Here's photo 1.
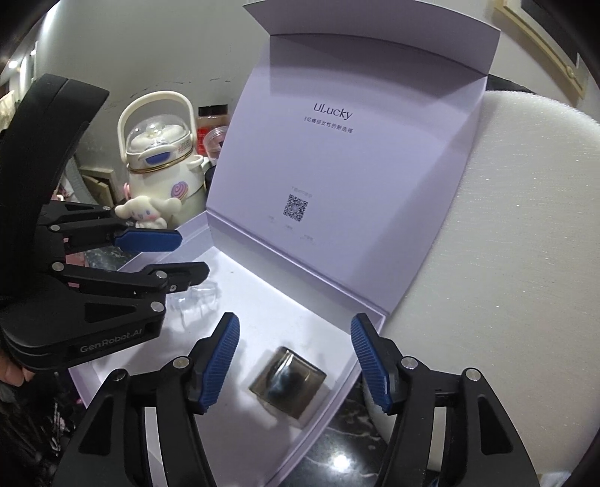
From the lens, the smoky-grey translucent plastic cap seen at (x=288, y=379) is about 17.6 centimetres away.
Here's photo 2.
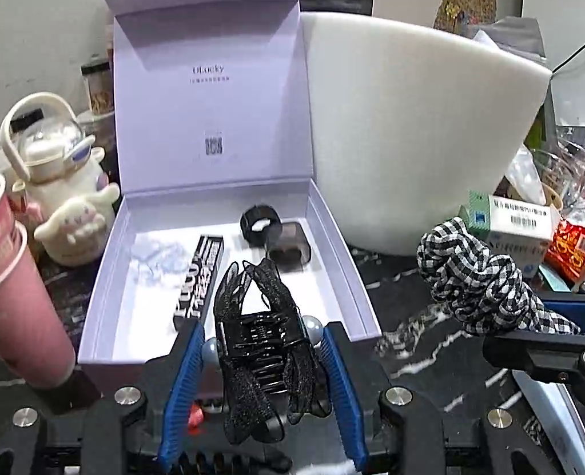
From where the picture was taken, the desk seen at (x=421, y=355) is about 29.2 centimetres away.
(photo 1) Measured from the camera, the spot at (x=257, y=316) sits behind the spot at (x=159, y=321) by 13.3 centimetres.
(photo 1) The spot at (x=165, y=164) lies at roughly 19.7 centimetres from the camera.
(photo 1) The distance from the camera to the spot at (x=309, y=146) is 17.7 centimetres.
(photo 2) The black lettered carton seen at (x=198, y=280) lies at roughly 32.2 centimetres from the camera.
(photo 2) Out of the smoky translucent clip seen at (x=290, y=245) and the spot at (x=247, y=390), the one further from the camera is the smoky translucent clip seen at (x=290, y=245).
